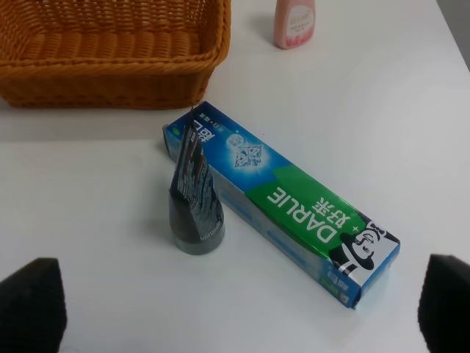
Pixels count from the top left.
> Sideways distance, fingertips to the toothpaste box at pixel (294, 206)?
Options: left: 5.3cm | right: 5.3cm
right: 5.3cm
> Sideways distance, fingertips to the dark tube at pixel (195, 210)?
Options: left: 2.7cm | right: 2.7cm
left: 2.7cm
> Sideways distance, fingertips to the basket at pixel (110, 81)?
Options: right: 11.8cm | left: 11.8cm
left: 11.8cm
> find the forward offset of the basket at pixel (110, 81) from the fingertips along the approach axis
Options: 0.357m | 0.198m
0.357m
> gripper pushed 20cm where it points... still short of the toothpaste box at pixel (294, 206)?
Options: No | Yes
Yes
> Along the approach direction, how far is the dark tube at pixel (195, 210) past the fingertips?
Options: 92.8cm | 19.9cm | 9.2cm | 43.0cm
19.9cm
